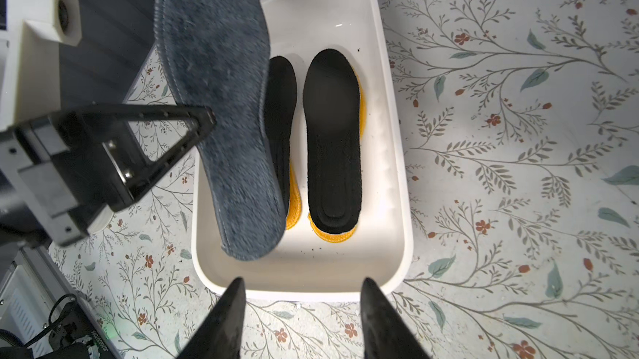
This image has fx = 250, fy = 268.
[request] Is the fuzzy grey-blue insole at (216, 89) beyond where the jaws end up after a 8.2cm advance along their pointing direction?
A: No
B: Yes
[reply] B
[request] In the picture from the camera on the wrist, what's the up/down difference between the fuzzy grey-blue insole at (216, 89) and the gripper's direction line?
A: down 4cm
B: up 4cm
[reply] B
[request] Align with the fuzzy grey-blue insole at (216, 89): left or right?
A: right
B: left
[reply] B
